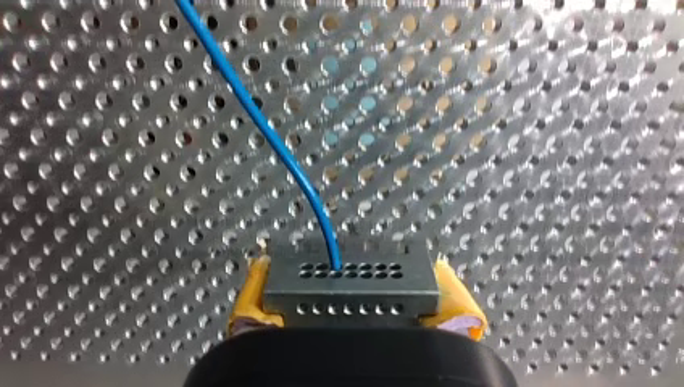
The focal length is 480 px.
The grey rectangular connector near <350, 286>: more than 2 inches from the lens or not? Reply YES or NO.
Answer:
YES
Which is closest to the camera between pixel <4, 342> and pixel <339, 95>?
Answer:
Pixel <339, 95>
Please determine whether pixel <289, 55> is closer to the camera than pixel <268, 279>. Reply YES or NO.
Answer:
NO
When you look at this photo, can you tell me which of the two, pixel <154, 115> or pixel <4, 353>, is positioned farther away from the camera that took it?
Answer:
Pixel <4, 353>
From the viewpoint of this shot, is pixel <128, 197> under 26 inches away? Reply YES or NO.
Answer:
YES
